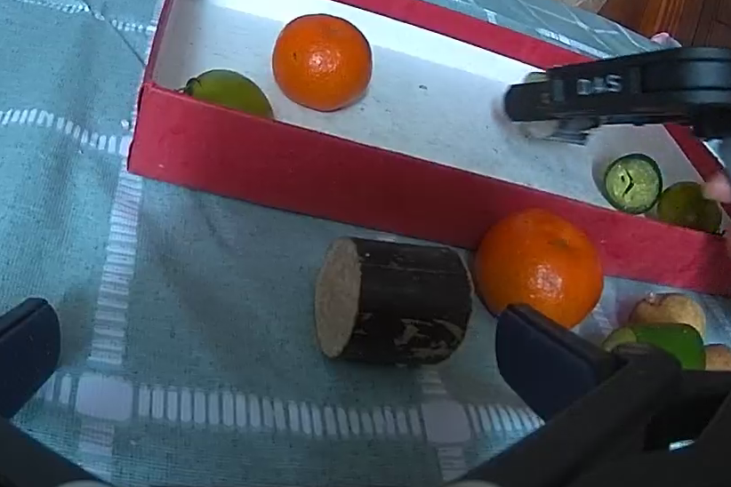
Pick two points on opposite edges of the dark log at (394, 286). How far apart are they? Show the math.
Physical size ~ 3.3 cm
Opposite edges: (387, 366), (399, 243)
Apparent size = sqrt((399 - 387)**2 + (366 - 243)**2) = 124 px
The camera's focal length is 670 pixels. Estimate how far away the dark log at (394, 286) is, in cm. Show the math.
Depth = focal length * physical size / apparent size = 670 * 3.3 / 124 = 17.8 cm
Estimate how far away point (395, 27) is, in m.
0.39
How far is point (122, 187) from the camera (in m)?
0.21
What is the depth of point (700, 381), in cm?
8.4
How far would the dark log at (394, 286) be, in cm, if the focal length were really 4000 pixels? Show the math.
Depth = focal length * physical size / apparent size = 4000 * 3.3 / 124 = 106.5 cm
